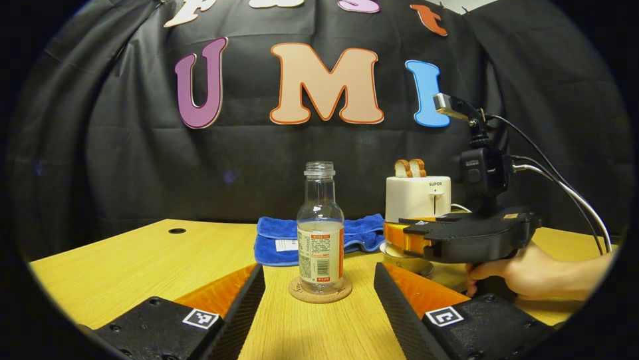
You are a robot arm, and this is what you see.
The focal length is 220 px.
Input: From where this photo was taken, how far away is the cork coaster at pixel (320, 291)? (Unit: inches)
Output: about 11.0 inches
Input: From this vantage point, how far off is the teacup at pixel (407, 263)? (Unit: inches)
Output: about 11.0 inches
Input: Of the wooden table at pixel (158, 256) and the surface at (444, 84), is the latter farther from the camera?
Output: yep
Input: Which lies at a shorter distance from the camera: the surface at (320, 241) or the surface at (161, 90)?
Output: the surface at (320, 241)
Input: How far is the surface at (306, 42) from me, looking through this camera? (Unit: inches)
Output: about 24.2 inches
